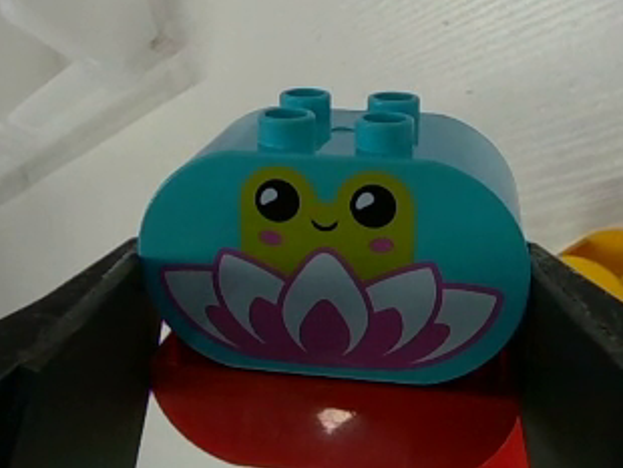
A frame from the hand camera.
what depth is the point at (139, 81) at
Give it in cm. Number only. 37.5
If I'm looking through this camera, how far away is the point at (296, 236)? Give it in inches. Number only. 4.9
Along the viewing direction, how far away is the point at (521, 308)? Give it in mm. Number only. 123
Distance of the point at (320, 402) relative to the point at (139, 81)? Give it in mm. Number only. 272
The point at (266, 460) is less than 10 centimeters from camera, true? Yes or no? No
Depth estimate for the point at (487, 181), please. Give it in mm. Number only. 118
